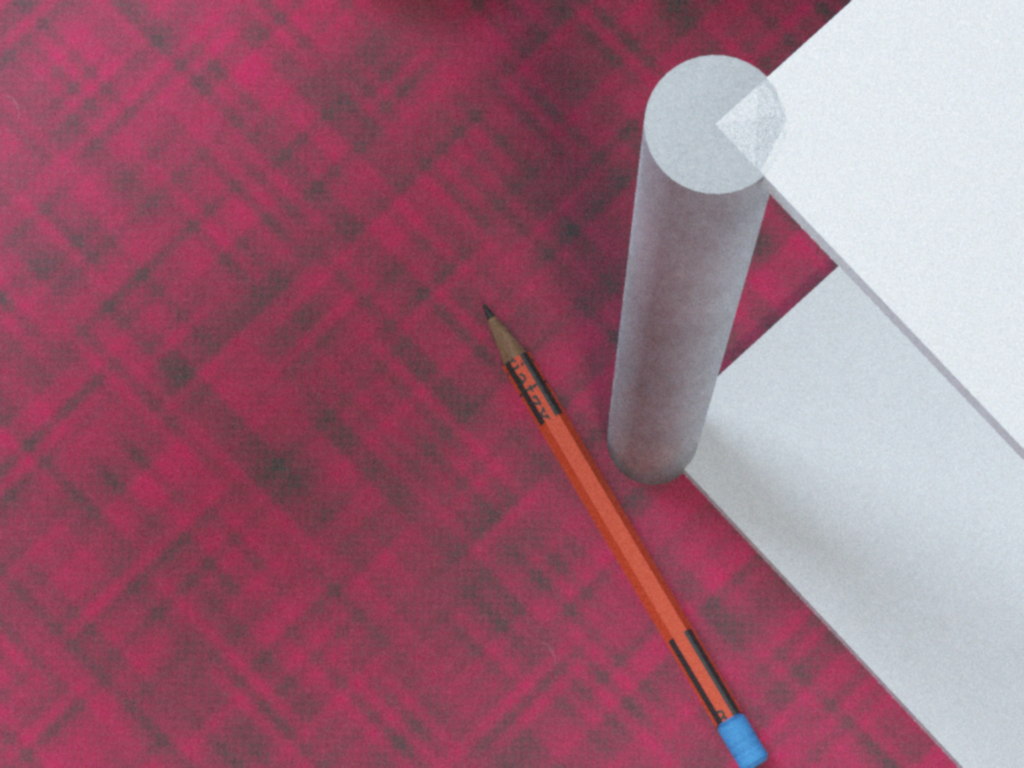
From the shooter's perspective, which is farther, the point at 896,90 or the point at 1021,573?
the point at 1021,573

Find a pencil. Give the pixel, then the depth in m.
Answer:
(628, 548), 0.878 m

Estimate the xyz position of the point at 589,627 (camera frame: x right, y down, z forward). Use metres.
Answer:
(0.018, 0.057, 0.882)

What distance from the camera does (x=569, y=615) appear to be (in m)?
0.883

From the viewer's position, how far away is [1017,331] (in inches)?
22.17

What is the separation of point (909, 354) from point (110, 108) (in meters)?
0.201

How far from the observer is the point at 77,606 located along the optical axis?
88.4 cm

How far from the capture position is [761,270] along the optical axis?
89.6cm

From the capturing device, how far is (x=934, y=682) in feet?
2.864

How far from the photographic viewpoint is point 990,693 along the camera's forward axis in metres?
0.872

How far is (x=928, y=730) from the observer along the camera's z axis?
871 mm

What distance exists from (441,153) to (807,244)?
9.1 centimetres

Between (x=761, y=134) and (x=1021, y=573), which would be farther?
(x=1021, y=573)

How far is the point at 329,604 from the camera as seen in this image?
0.884 m

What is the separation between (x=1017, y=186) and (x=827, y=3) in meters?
0.345

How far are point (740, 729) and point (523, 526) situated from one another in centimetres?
7.0

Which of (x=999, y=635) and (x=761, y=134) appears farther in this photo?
(x=999, y=635)

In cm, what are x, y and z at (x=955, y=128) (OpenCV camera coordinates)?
(6.7, -3.9, 56.8)
